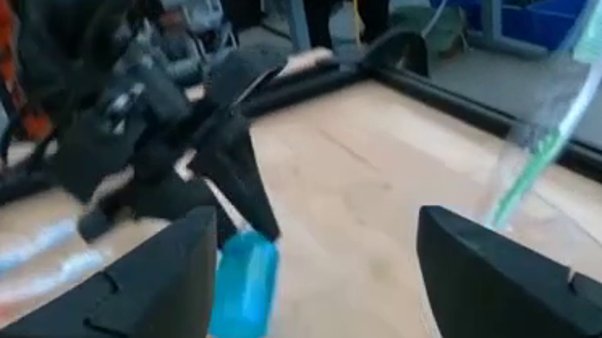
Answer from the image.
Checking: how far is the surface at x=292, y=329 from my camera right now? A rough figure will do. 13 inches
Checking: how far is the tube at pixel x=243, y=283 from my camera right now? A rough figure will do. 12 inches
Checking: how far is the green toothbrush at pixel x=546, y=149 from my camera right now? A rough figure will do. 10 inches
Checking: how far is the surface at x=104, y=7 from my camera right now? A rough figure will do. 10 inches
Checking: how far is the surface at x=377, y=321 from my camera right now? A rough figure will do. 13 inches
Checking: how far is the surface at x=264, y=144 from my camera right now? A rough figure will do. 23 inches
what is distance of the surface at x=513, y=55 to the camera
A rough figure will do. 114 inches
